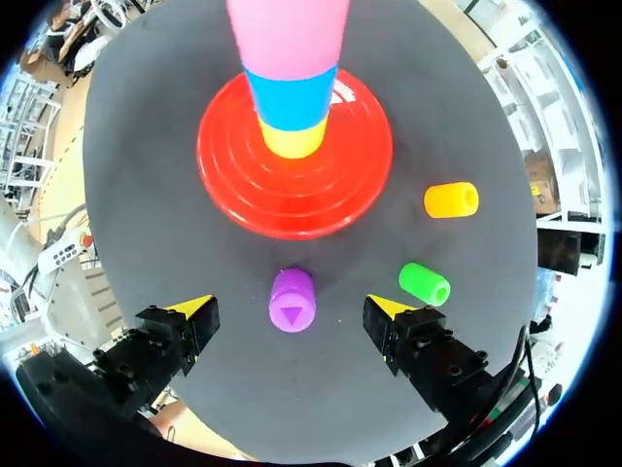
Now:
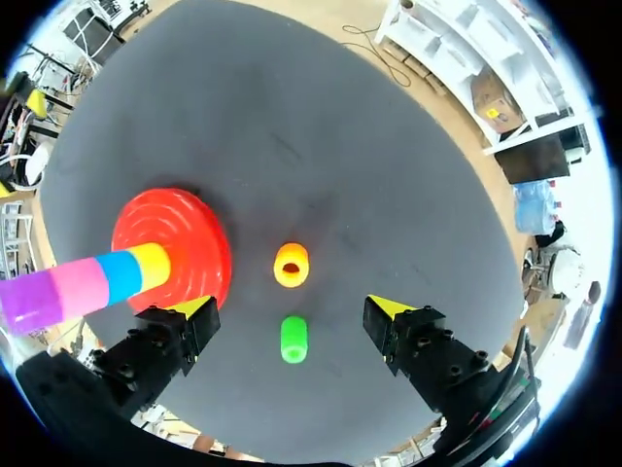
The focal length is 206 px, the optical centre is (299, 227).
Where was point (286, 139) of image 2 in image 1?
[452, 104]
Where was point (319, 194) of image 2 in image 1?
[468, 157]
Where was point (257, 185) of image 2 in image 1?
[428, 120]
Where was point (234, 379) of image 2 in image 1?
[298, 332]
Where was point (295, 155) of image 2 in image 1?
[457, 119]
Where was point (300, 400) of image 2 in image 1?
[359, 376]
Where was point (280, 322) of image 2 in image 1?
[406, 262]
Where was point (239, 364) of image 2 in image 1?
[324, 309]
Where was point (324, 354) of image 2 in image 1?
hidden
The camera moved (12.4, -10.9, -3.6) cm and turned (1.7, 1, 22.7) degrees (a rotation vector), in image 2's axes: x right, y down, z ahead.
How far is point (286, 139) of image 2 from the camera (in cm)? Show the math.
Same point in image 1: (452, 104)
Lens distortion: too large to triangulate
Estimated depth ~ 20.4 cm
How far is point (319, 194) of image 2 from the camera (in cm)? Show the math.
Same point in image 1: (468, 157)
Lens distortion: too large to triangulate
Estimated depth ~ 20.7 cm
